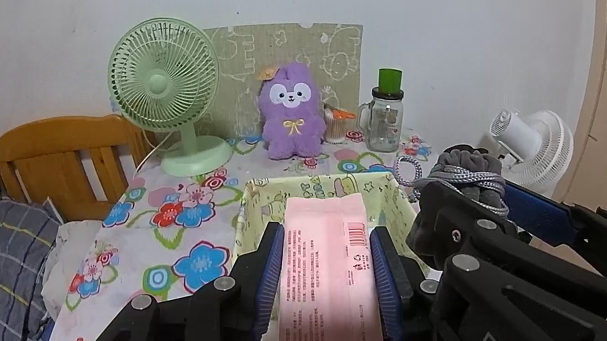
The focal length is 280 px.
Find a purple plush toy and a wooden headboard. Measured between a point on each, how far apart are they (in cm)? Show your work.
Purple plush toy: at (289, 97), depth ≈ 60.0 cm
Wooden headboard: at (91, 134), depth ≈ 58.9 cm
Offset across the image ≈ 58.2 cm
Depth offset = 60.0 − 58.9 = 1.1 cm
Total distance = √(offset across the image² + depth offset²) = √(58.2² + 1.1²) = 58.2 cm
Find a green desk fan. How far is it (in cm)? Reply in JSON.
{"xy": [162, 68], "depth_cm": 39.5}
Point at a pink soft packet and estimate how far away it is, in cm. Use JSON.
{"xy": [330, 335], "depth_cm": 8.9}
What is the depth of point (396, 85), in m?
0.583
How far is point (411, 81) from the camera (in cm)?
72.8
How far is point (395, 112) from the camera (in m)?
0.604
